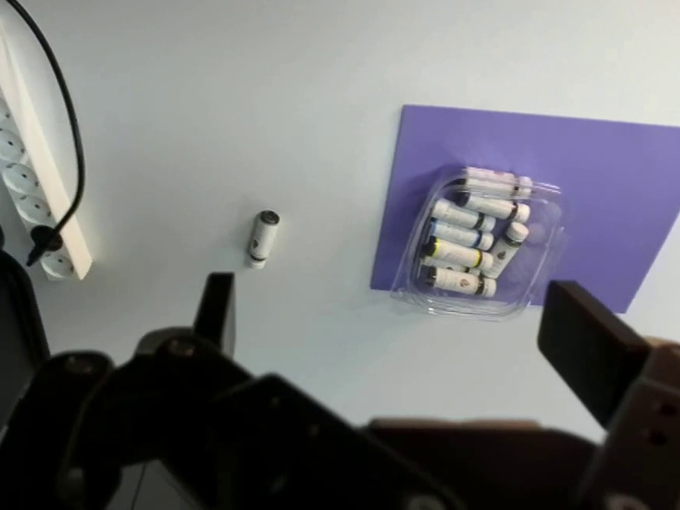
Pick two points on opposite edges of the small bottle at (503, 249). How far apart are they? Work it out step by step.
Actual size ≈ 7.4 cm
Endpoints: (486, 275), (522, 224)
Size in pixels = sqrt((522 - 486)^2 + (275 - 224)^2) = 62 px
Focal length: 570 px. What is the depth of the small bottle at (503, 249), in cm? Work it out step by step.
Distance = focal length * actual size / size in pixels = 570 * 7.4 / 62 = 68.0 cm
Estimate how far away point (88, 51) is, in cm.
60.0
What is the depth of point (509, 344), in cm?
79.7
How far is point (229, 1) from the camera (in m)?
0.560
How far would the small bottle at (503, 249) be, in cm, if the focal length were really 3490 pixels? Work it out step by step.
Distance = focal length * actual size / size in pixels = 3490 * 7.4 / 62 = 416.5 cm
